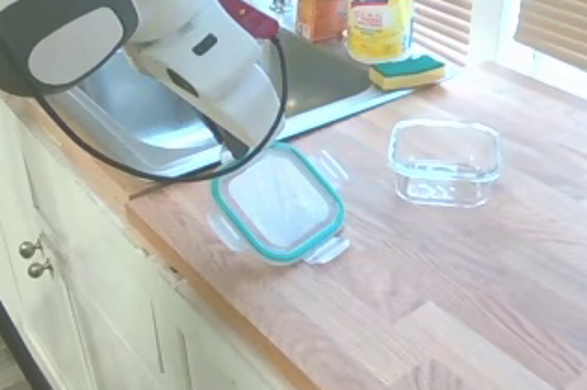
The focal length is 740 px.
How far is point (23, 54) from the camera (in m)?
0.485
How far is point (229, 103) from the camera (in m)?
0.597
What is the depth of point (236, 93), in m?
0.599
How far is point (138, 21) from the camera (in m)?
0.534
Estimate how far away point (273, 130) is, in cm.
63.9
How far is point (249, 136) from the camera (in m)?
0.621
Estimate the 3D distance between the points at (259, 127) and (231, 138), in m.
0.126
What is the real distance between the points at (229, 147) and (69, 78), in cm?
25.1
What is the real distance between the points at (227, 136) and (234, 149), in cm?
3.1
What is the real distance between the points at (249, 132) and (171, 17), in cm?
11.4
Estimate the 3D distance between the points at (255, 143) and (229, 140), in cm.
11.8
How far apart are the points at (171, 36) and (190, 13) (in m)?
0.023
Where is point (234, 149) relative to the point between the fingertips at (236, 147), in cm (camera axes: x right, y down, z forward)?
0.1, 0.2, -1.8
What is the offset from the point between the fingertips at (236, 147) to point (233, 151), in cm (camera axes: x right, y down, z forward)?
-0.1, 0.4, -1.8
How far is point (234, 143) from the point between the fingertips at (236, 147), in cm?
2.5
